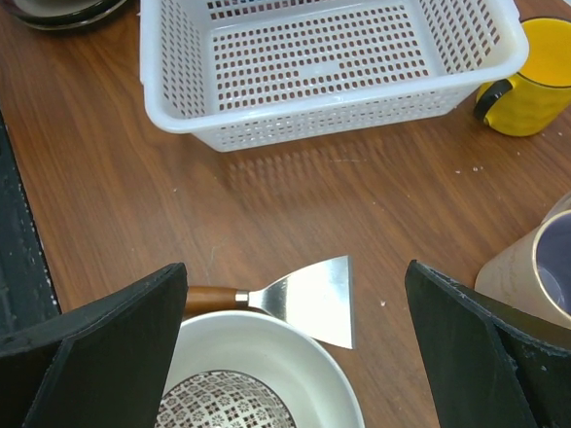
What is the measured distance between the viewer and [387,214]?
39.4cm

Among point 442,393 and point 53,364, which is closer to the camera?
point 53,364

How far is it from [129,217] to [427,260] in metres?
0.317

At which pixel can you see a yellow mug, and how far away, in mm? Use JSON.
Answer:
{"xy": [544, 73], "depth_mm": 368}

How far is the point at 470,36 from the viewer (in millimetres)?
391

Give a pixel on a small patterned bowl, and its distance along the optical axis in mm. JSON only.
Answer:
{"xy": [223, 413], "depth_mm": 302}

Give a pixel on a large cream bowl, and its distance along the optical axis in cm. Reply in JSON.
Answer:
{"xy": [301, 374], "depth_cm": 30.8}

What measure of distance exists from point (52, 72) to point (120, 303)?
21.23 inches

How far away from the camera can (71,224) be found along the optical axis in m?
0.427

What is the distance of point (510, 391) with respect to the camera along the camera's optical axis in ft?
0.242

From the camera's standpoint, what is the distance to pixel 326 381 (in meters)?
0.280

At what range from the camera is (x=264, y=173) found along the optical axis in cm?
42.7

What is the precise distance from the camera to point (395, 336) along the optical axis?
347 millimetres

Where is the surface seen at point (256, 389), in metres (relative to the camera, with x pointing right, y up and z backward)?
(-0.021, -0.127, -0.273)

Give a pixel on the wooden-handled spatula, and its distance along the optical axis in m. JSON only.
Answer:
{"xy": [310, 297], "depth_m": 0.366}

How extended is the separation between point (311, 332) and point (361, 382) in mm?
62

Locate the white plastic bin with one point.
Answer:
[320,117]

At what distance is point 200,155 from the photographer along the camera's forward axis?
0.444m

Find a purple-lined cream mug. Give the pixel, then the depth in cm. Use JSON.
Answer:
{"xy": [563, 267], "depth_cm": 31.4}

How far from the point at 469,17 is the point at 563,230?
0.810ft

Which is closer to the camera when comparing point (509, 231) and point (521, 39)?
point (521, 39)

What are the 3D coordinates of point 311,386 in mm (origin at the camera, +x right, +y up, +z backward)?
(21, -139, -303)

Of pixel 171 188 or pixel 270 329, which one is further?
pixel 171 188
